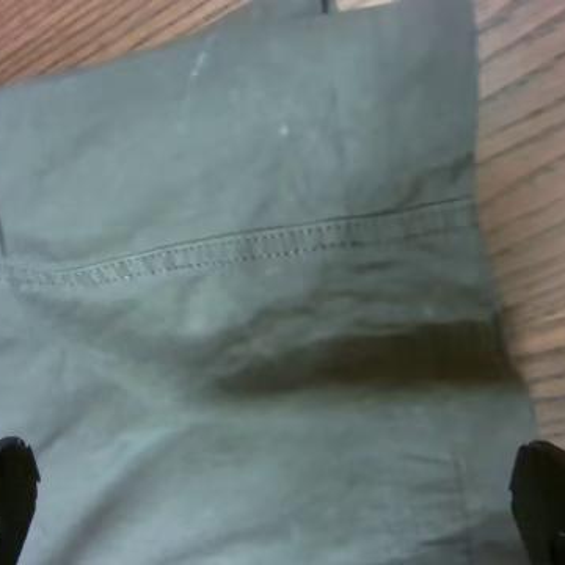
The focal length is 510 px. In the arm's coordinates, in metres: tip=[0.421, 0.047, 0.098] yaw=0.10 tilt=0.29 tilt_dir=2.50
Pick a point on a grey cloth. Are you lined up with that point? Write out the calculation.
Grey cloth: at (129, 261)
Where the gripper would land: (334, 308)
Offset right in the image ≈ -0.085 m
Offset up in the image ≈ 0.014 m
Image right, in the arm's axes = (cos(yaw), sin(yaw)) = (cos(0.10), sin(0.10)) = (0.995, 0.100)
Image up, in the arm's axes = (-sin(yaw), cos(yaw)) = (-0.100, 0.995)
Move = offset right × image right + offset up × image up = -0.085 × (0.995, 0.100) + 0.014 × (-0.100, 0.995) = (-0.086, 0.005) m
New position = tip + move = (0.421, 0.047) + (-0.086, 0.005) = (0.335, 0.052) m
Distance to move = √((-0.086)² + 0.005²) = 0.086 m
Lined up (within 0.02 m)? 0.086 ≥ 0.02, so no
